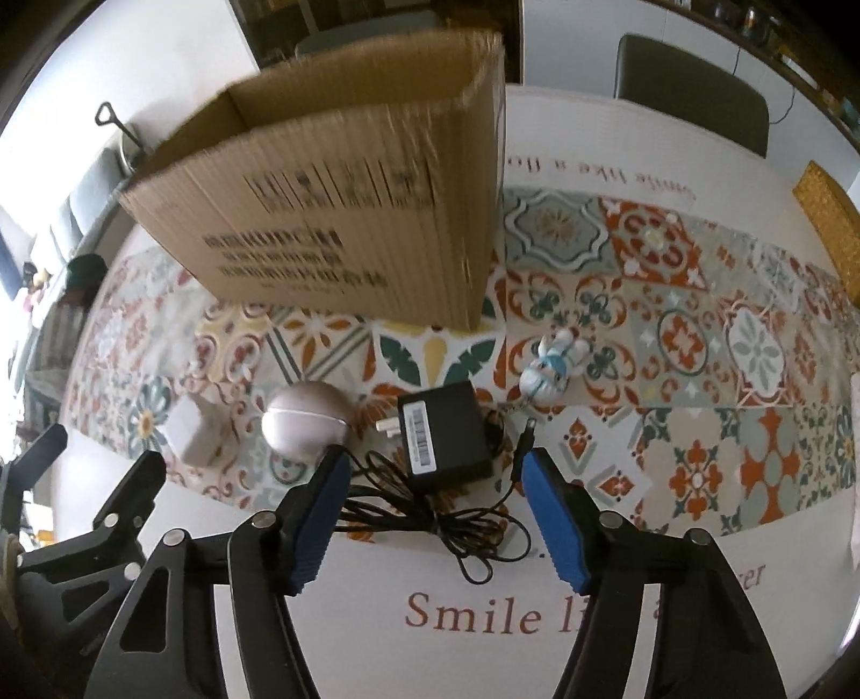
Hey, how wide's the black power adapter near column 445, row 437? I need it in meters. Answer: 0.042 m
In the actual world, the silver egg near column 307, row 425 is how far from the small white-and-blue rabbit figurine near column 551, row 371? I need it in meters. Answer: About 0.141 m apart.
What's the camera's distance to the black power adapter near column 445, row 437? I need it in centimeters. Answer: It's 16.0 cm away.
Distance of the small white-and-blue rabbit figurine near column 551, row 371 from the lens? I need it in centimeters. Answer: Estimated at 17.4 cm.
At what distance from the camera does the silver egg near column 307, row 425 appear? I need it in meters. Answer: Looks like 0.179 m.
